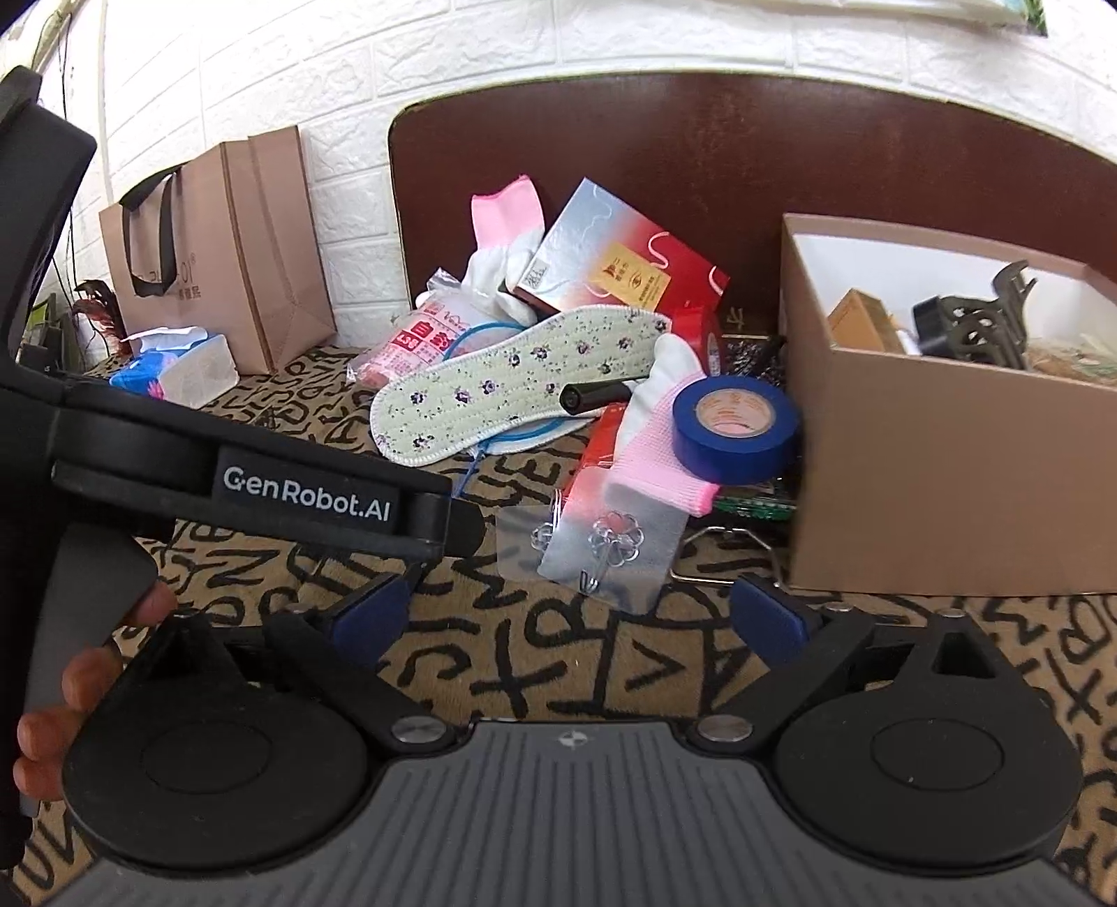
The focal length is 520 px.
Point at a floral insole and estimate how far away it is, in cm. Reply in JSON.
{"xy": [516, 378], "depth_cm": 32.9}
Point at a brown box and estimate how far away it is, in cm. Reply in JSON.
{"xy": [942, 483], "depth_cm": 16.0}
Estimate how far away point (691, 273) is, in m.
0.365
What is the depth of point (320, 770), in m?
0.045
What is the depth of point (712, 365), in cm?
30.0
